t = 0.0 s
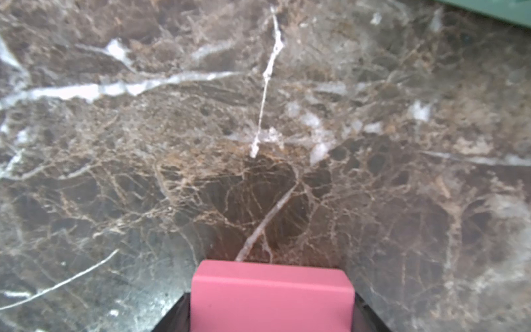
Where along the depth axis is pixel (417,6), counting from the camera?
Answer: 0.091 meters.
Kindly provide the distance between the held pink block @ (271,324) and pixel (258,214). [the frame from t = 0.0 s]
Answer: 0.038 meters.
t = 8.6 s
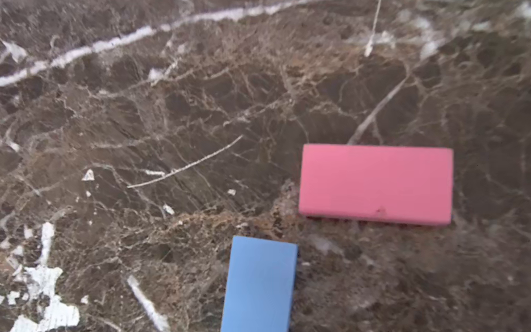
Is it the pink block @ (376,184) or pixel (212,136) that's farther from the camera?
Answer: Pixel (212,136).
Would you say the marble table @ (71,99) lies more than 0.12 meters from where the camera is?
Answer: Yes.
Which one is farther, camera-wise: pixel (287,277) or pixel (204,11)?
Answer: Pixel (204,11).
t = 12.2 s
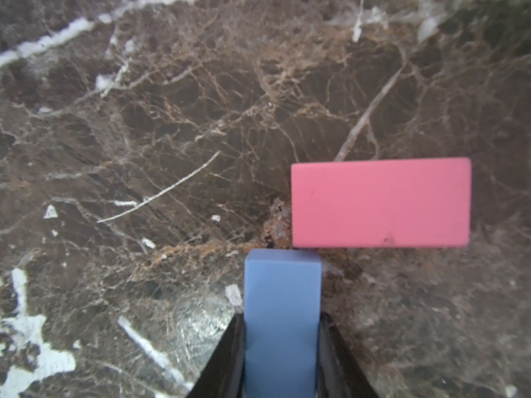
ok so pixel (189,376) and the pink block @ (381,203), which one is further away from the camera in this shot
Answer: Pixel (189,376).
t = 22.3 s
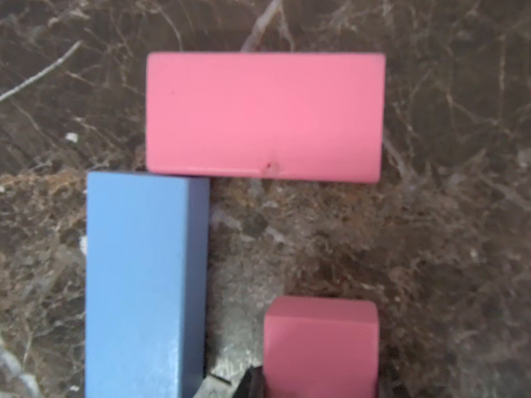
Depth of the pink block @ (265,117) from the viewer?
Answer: 0.086 meters.
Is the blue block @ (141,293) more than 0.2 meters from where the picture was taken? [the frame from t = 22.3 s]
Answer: No.
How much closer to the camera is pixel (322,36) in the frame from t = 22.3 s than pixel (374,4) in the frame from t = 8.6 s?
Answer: 0.090 meters.
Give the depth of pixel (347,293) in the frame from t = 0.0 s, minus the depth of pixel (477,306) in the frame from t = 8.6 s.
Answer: -0.068 meters.
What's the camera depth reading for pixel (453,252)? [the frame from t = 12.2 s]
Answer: 0.086 meters.
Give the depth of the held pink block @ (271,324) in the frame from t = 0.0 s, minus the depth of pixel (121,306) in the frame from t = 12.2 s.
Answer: -0.033 meters.
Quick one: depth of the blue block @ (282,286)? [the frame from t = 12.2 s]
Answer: 0.082 meters.
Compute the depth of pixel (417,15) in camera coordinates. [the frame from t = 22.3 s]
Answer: 0.088 meters.
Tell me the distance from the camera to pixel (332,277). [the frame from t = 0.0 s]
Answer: 0.087 meters.
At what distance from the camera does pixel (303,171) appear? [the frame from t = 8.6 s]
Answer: 0.156 meters.
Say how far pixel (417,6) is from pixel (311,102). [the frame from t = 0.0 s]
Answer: 0.054 meters.
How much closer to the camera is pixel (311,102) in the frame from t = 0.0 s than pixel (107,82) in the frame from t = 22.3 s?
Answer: 0.021 meters.
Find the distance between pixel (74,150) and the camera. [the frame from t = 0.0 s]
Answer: 0.095 meters.
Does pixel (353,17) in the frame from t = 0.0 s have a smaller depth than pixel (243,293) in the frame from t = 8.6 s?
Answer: Yes.
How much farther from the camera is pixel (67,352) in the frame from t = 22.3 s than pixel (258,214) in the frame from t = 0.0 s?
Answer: 0.031 meters.
